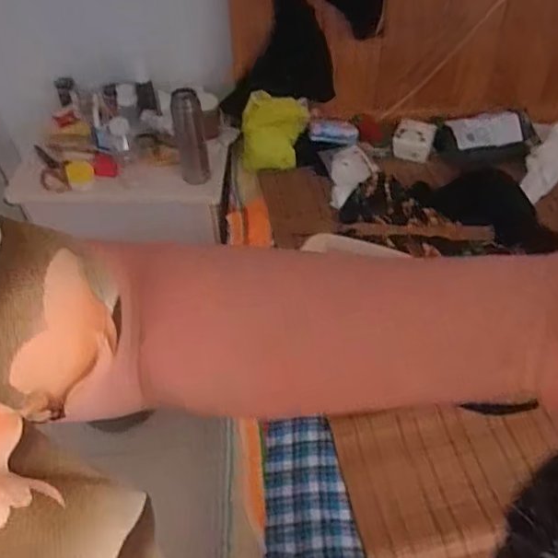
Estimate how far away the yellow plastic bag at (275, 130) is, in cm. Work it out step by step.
Edges: (263, 90), (263, 169)
Real size ≈ 23.0 cm
Size in pixels = 169 - 90 = 79 px
Focal length ≈ 540 px
Depth = focal length × real size / size in pixels = 540 × 23.0 / 79 = 157.2 cm
